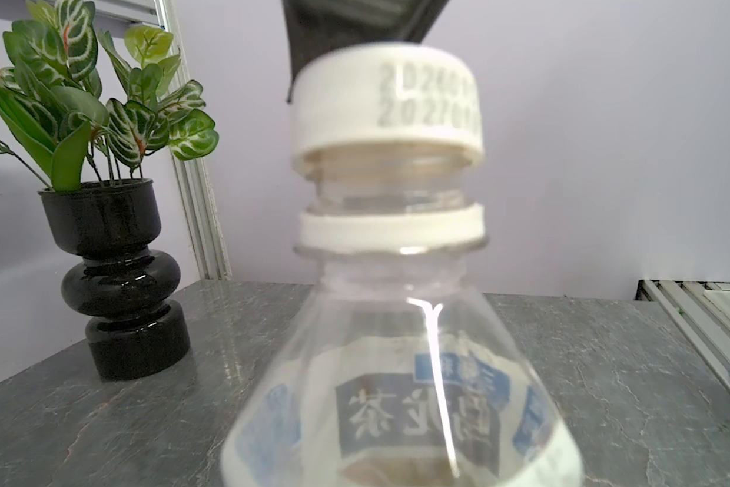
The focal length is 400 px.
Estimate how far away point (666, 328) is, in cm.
44.0
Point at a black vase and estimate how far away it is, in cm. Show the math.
Location: (105, 225)
Endpoints: (99, 183), (141, 376)
Span in the image = sqrt((141 - 99)^2 + (376 - 183)^2) = 198 px
Real span: about 18.0 cm
Depth = focal length * real span / span in the image = 400 * 18.0 / 198 = 36.4 cm
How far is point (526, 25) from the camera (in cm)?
50.7
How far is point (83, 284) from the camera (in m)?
0.374
